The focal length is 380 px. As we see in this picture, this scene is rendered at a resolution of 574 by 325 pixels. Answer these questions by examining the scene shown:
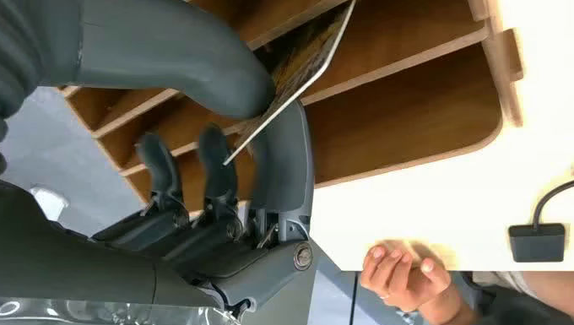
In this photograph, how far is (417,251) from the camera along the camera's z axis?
0.432 m

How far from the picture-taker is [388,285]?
0.421m

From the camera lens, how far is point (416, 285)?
1.381 ft

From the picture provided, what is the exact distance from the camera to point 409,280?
0.423 metres
